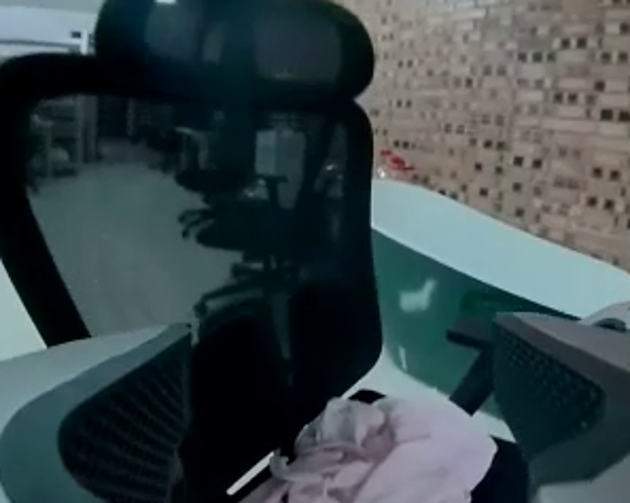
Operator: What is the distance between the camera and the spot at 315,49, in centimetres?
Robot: approximately 34.4 cm
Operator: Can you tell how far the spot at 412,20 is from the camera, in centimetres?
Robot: approximately 145.1 cm
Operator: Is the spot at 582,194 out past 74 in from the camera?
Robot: no
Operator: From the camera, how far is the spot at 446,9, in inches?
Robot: approximately 50.2 in
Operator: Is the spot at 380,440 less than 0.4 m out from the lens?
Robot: no
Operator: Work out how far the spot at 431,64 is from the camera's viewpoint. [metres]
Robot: approximately 1.449 m
